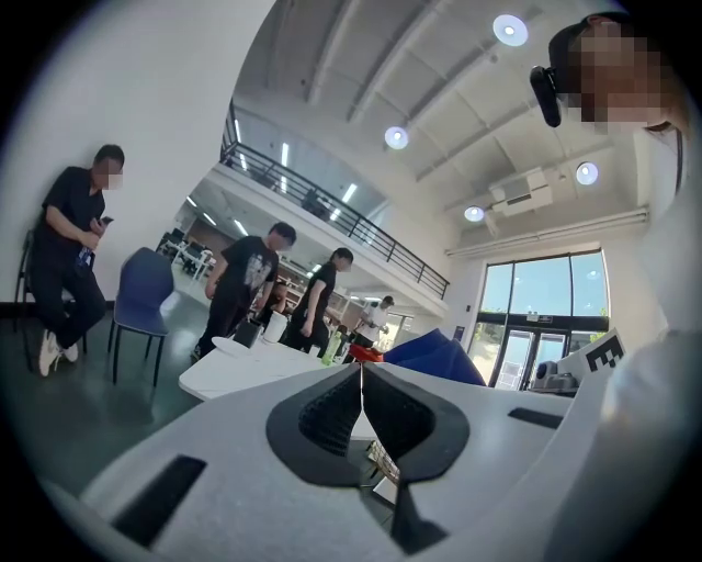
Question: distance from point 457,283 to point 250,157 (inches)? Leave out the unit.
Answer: 290.8

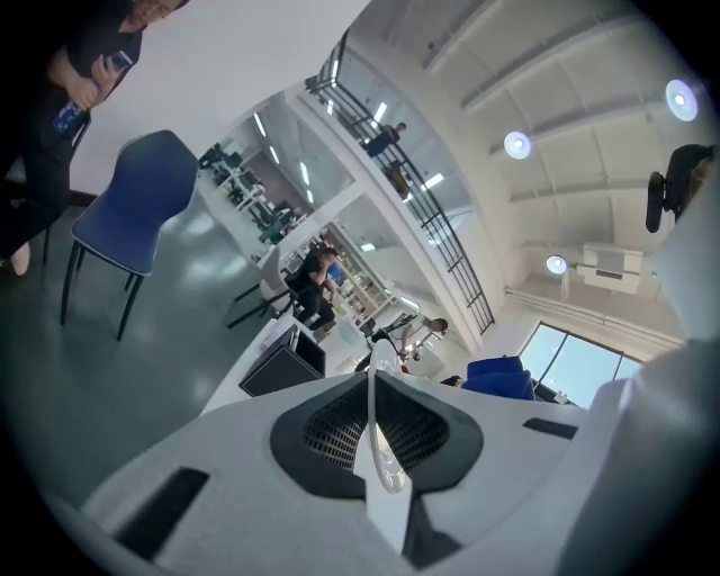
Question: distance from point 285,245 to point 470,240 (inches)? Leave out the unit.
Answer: 176.9

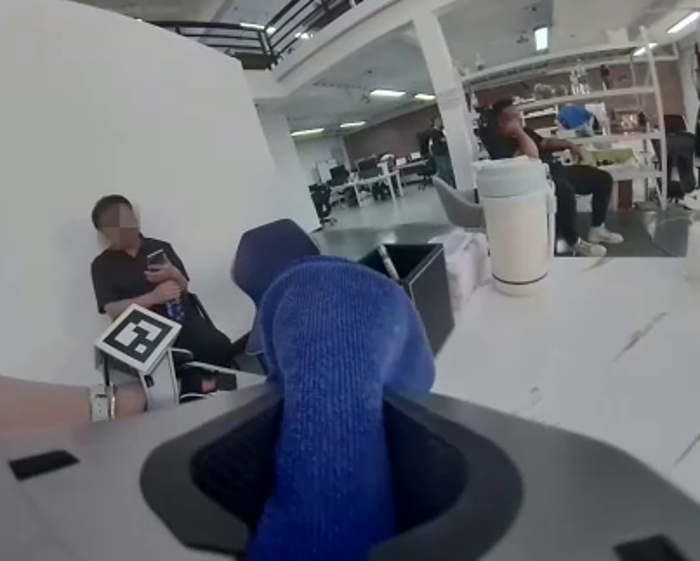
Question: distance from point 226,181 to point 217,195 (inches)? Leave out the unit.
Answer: 4.8

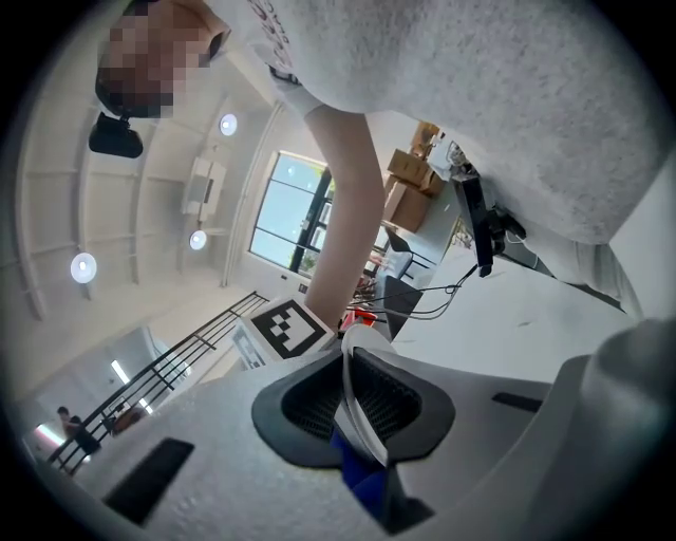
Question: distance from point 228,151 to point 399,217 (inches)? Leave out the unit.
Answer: 210.2

